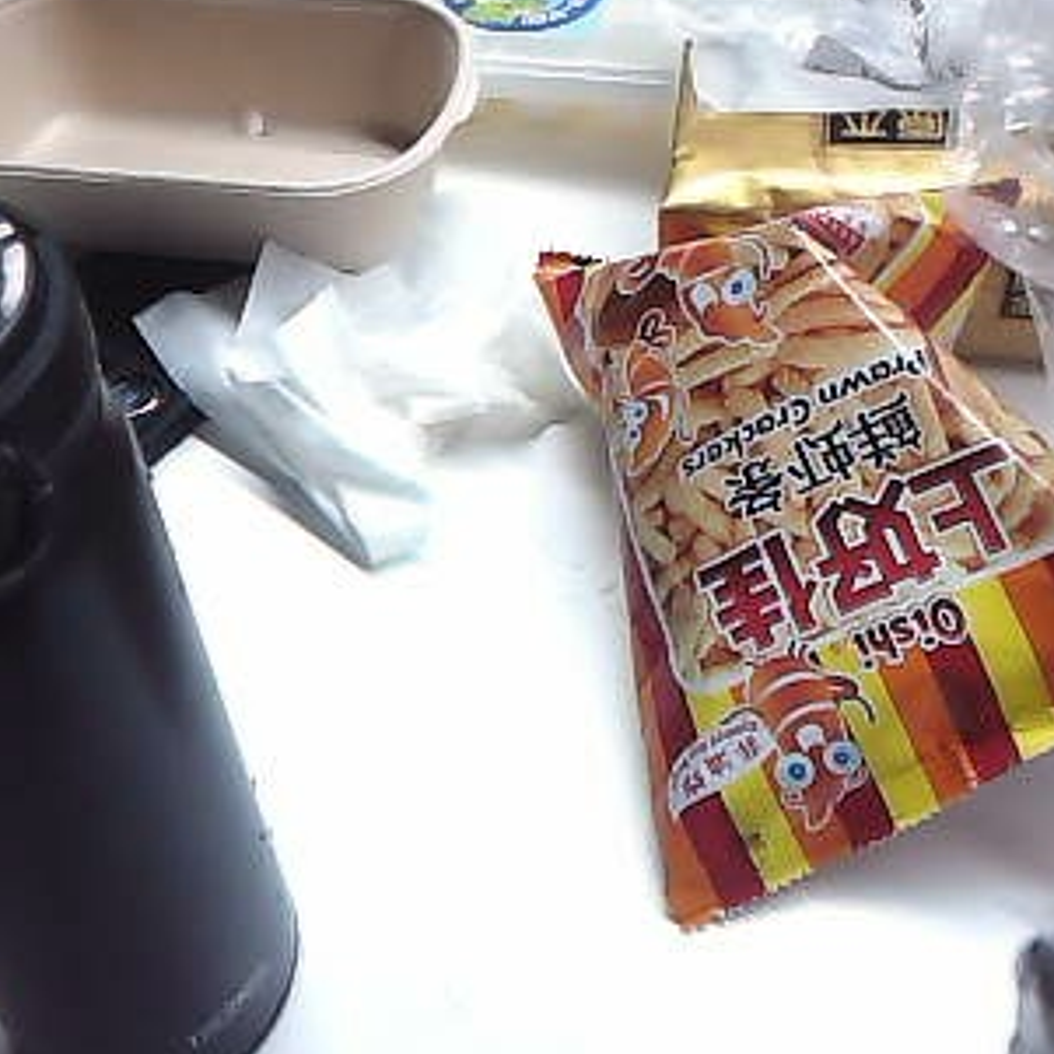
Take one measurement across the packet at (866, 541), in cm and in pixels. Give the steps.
True span ~ 14.3 cm
Edges: (726, 238), (978, 782)
Apparent span = sqrt((978 - 726)**2 + (782 - 238)**2) = 600 px
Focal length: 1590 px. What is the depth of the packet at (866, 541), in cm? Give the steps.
Depth = focal length * true span / apparent span = 1590 * 14.3 / 600 = 37.9 cm
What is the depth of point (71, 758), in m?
0.249
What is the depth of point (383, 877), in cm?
37.6
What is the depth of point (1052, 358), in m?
0.371
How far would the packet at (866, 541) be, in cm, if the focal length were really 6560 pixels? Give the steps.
Depth = focal length * true span / apparent span = 6560 * 14.3 / 600 = 156.3 cm
